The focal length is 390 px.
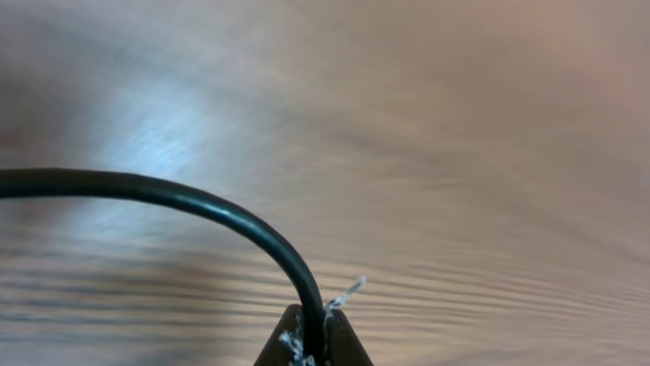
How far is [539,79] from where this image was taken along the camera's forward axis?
0.240 m

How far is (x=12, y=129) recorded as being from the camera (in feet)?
0.334

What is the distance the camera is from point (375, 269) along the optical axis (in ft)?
0.570

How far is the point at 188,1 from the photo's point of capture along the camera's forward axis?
4.94 inches

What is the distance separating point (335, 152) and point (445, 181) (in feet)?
0.226

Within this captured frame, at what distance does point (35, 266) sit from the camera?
0.106m

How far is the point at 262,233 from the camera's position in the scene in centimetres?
8.2

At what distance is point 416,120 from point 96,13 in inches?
5.21

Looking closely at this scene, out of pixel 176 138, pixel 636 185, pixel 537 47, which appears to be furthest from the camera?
pixel 636 185

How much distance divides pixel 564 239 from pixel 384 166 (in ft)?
0.569

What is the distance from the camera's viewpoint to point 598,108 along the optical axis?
28.6 centimetres

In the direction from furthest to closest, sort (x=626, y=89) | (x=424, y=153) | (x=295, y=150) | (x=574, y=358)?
(x=626, y=89) > (x=574, y=358) > (x=424, y=153) > (x=295, y=150)

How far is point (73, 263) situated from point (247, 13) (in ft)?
0.322

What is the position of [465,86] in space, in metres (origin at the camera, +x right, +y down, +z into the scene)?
(0.073, -0.050, 0.202)

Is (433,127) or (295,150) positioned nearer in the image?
(295,150)

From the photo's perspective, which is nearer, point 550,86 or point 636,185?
point 550,86

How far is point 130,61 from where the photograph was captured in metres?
0.117

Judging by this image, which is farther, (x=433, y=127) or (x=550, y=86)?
(x=550, y=86)

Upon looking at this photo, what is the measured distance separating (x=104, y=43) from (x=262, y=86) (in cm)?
5.1

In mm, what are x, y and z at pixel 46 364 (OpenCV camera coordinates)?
(-79, 52, 108)

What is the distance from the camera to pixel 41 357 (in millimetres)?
107

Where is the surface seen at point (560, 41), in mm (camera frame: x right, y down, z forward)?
(153, -92, 253)

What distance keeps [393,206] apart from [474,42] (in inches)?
3.96
